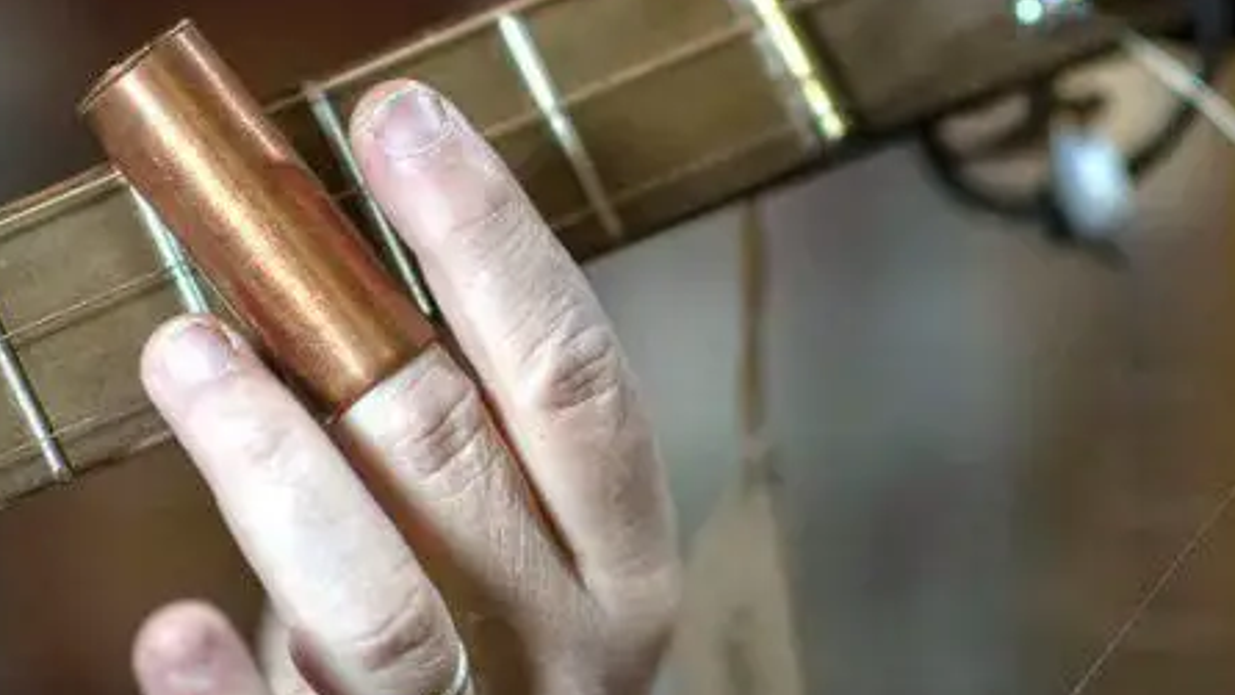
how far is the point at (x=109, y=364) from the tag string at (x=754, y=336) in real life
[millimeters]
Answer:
127 millimetres.
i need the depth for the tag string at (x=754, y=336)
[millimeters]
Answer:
536 millimetres.
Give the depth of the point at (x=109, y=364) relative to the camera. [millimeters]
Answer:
451 millimetres.
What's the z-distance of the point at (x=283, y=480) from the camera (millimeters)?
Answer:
421 millimetres.
